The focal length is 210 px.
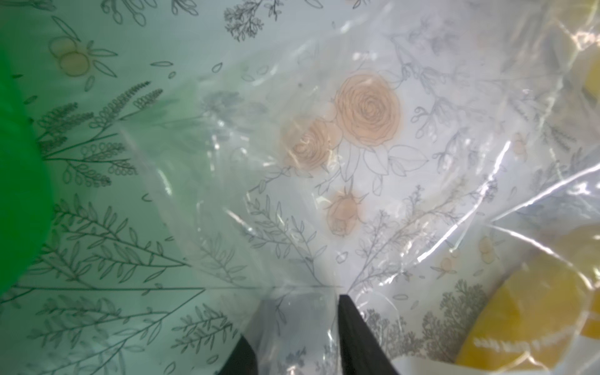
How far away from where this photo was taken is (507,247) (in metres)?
0.127

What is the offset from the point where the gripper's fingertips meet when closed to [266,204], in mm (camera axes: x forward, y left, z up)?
(6, 18, 42)

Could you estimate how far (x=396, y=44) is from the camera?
123mm

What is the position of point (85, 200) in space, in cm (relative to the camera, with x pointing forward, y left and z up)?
(8.7, 9.0, -0.6)

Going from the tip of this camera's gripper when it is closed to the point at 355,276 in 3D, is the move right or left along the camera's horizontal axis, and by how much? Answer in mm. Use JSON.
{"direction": "right", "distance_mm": 26}

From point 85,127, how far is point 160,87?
1.33 inches

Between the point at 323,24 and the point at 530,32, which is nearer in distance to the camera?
the point at 323,24

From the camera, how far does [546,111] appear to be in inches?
5.62

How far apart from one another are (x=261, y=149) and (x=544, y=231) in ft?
0.598

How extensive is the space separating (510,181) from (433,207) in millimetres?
59

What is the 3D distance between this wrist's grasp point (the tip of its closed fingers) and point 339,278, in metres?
0.022

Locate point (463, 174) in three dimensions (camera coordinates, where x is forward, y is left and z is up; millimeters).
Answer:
(125, -95, 6)

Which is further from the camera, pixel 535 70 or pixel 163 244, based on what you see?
pixel 535 70

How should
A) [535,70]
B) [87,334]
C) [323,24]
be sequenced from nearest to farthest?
[87,334], [323,24], [535,70]

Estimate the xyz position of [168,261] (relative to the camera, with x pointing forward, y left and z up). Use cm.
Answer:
(9.1, 5.8, -3.1)

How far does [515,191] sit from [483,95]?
60 mm

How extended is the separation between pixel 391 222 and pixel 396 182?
2.1 cm

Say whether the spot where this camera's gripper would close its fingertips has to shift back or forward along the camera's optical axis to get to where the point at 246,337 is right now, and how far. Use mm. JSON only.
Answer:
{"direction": "back", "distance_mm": 26}

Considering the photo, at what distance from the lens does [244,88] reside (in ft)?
0.339

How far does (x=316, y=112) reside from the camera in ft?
0.361

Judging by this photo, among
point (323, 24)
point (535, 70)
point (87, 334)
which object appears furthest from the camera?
point (535, 70)

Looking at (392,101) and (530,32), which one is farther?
(530,32)

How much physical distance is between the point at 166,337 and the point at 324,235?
7.9 cm

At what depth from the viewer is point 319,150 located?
10.9cm

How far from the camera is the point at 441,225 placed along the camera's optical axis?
0.119 meters

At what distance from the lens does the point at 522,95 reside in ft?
0.458

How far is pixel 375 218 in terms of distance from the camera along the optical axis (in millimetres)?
112
